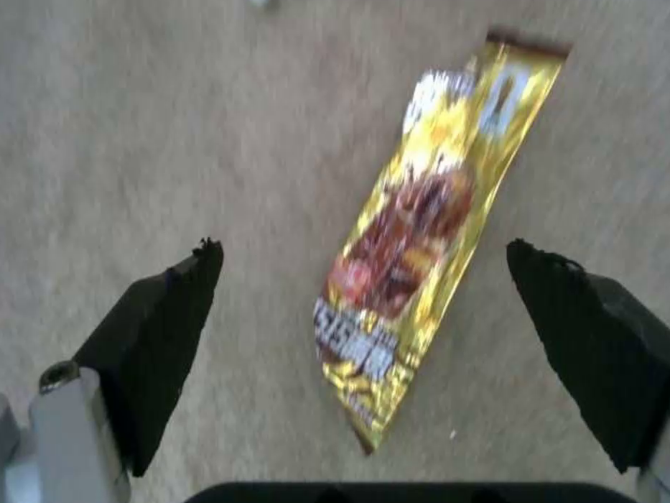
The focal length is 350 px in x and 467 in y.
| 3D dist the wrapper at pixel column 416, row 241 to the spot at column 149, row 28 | 26.0 centimetres |
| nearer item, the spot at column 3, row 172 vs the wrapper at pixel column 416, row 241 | The wrapper at pixel column 416, row 241 |
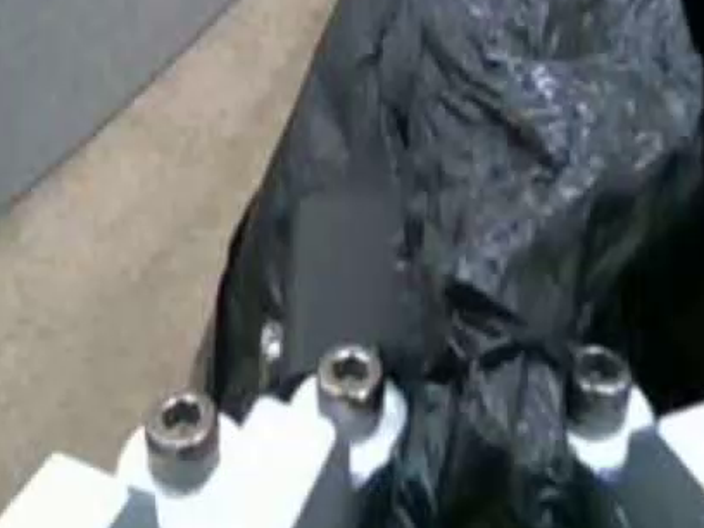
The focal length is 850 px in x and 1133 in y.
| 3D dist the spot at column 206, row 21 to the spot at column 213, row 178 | 14.9 centimetres |
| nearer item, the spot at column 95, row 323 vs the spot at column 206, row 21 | The spot at column 95, row 323 |
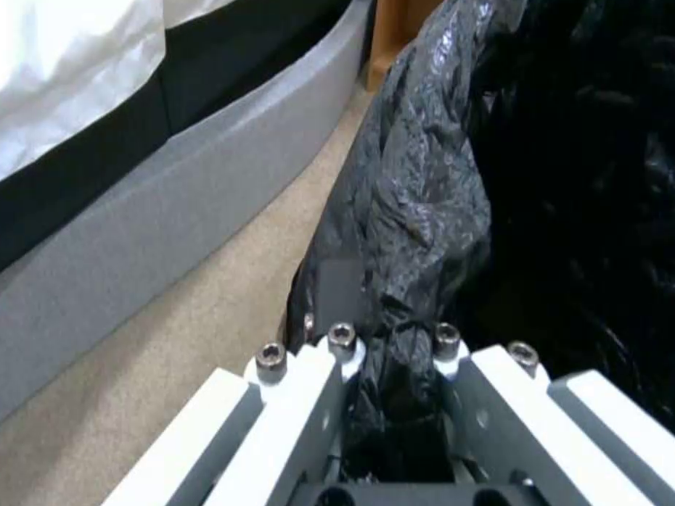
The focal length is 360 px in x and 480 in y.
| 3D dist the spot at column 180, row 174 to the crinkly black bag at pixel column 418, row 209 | 50.9 centimetres |
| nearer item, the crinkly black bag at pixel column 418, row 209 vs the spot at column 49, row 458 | The crinkly black bag at pixel column 418, row 209 |
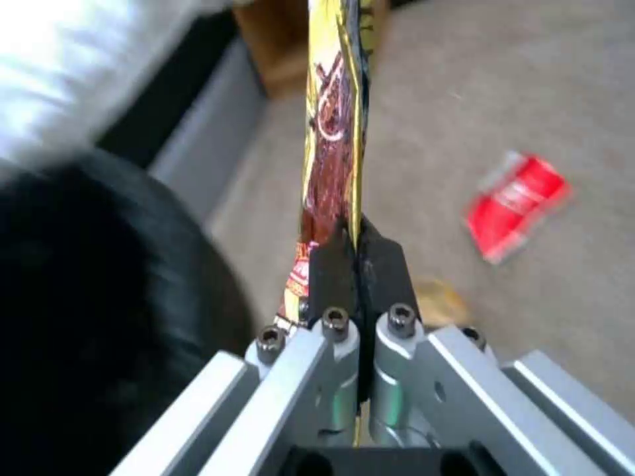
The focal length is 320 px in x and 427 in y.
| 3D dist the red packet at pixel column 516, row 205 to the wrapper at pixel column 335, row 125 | 50.6 centimetres |
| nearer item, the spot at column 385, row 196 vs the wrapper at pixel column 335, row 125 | The wrapper at pixel column 335, row 125 |
